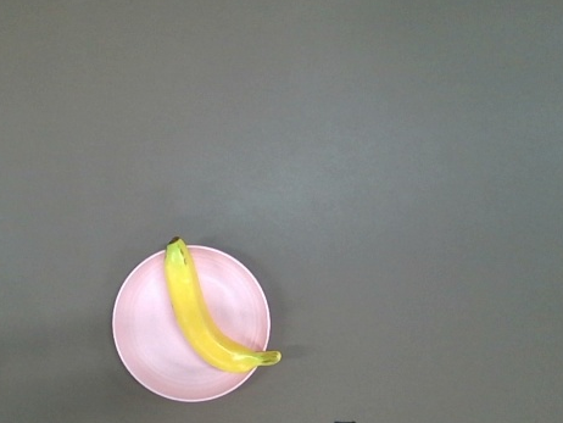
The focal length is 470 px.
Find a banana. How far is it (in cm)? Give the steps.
Location: (199, 317)
Edge pixels: (164, 267), (253, 370)
Span in the image = sqrt((253 - 164)^2 + (370 - 267)^2) = 136 px
Physical span: about 16.5 cm
Distance = focal length * physical span / span in the image = 470 * 16.5 / 136 = 57.0 cm
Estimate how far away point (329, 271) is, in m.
0.61
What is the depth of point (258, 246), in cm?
60.8
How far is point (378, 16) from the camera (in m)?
0.59
